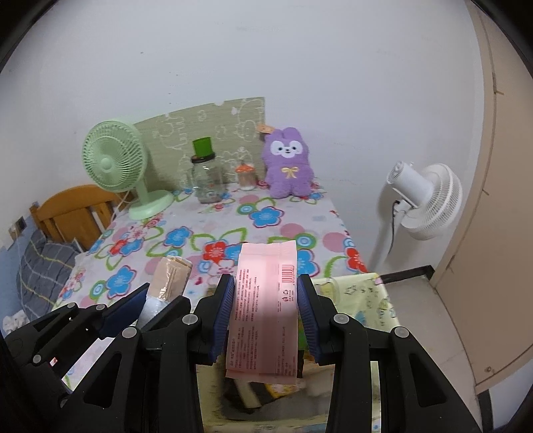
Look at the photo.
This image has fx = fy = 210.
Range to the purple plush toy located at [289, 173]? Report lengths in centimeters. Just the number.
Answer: 53.7
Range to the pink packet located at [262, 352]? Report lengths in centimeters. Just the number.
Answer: 9.6
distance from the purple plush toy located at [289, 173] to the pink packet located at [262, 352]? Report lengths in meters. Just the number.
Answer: 0.495
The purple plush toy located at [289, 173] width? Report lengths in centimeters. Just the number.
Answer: 12.0
